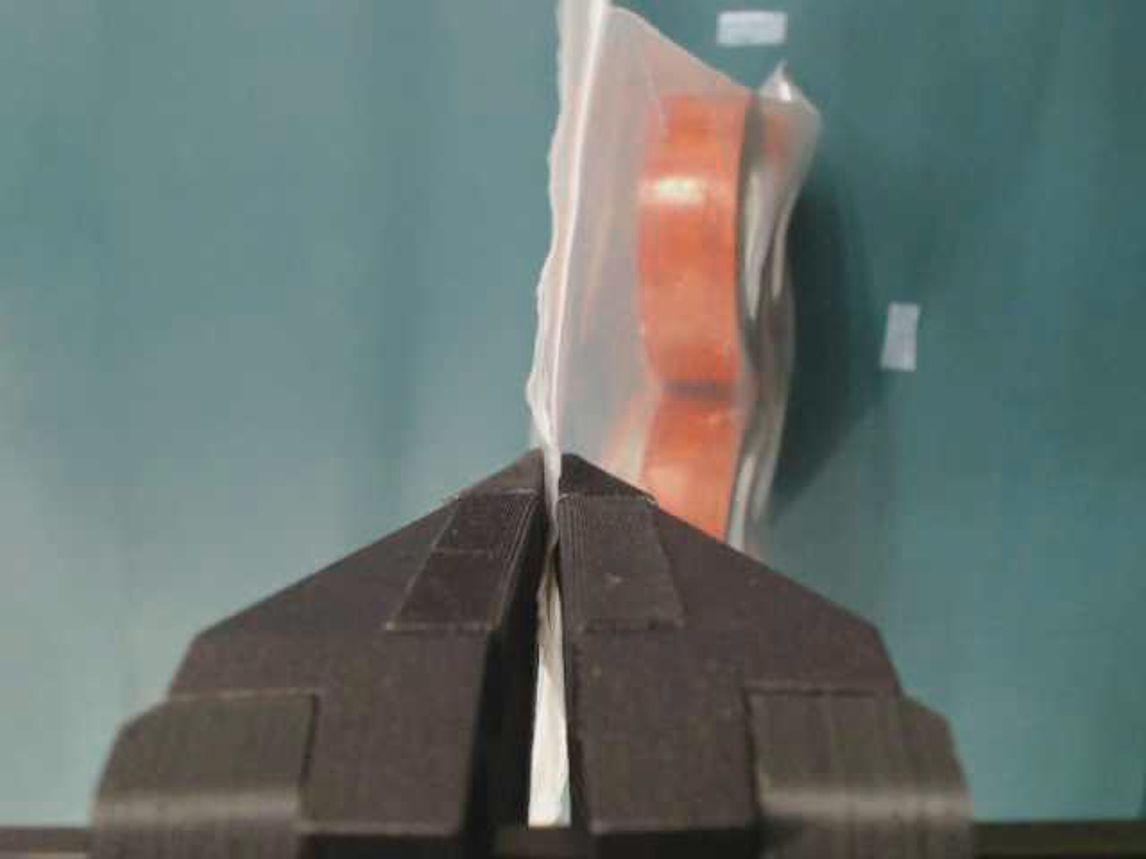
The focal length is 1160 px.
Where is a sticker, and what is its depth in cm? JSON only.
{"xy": [774, 34], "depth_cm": 31.4}
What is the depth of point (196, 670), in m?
0.083
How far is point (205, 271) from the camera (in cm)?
36.2
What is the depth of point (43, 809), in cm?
42.3
